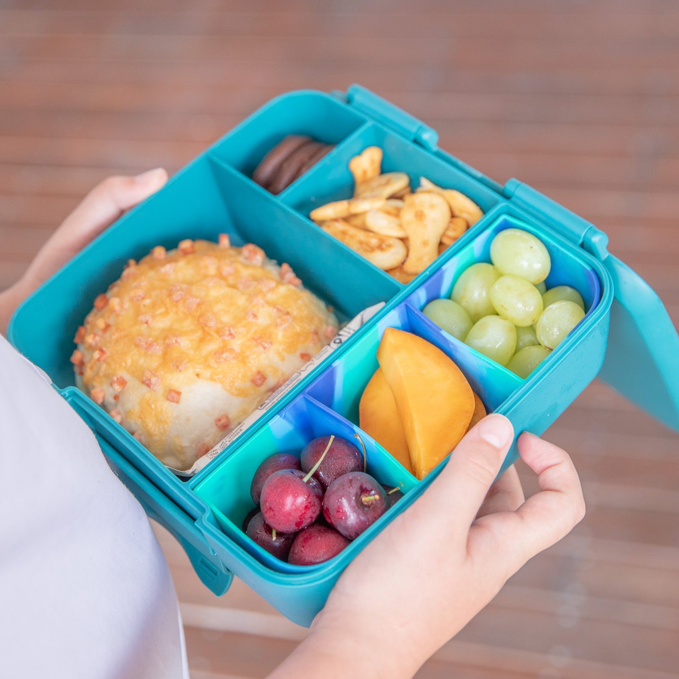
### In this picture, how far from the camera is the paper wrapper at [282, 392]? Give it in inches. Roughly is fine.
approx. 16 in

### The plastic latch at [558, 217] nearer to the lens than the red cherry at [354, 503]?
no

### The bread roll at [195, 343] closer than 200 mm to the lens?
no

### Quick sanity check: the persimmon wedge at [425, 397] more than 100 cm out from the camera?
no

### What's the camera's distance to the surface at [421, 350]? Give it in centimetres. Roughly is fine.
approx. 41 cm

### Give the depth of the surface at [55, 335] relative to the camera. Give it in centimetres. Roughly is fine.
approx. 47 cm

